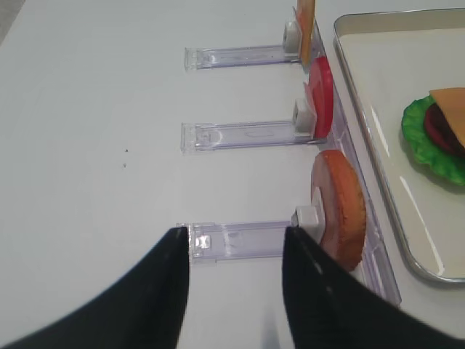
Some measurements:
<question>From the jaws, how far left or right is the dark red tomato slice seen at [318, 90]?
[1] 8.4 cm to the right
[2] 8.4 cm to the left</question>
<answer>[1] 8.4 cm to the right</answer>
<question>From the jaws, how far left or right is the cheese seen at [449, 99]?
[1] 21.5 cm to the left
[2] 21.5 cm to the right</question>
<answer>[2] 21.5 cm to the right</answer>
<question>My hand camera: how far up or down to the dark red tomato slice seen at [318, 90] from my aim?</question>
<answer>0.5 cm up</answer>
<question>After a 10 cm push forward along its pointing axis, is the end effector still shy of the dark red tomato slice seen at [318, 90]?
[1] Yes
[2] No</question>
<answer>[1] Yes</answer>
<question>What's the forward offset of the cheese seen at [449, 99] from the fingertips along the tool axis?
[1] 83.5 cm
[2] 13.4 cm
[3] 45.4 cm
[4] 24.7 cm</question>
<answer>[4] 24.7 cm</answer>
